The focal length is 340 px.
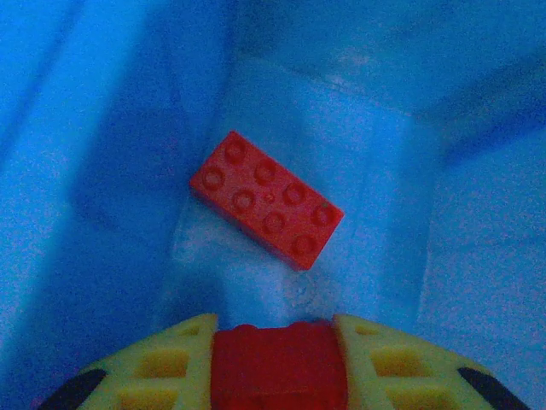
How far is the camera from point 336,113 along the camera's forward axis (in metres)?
0.178

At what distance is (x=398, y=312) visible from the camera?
165 millimetres

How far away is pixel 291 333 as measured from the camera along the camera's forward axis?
0.077 m

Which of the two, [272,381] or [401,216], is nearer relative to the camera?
[272,381]

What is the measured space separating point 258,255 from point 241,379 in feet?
0.293

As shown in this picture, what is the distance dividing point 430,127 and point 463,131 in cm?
1.7

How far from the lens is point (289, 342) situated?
75 mm

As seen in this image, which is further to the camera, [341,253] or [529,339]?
[341,253]

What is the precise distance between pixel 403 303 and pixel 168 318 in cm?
11.2

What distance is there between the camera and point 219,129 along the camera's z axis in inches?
6.37

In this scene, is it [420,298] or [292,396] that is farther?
[420,298]

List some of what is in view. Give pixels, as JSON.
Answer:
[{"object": "flat red lego", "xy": [266, 207]}]

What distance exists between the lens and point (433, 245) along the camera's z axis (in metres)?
0.174

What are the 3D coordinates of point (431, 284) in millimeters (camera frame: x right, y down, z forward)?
(80, 38, 169)

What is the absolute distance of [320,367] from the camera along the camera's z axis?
6.9 centimetres

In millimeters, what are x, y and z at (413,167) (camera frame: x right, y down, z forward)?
(76, -22, 181)

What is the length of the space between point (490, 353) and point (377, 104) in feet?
0.424

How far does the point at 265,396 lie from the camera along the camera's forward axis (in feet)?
0.209
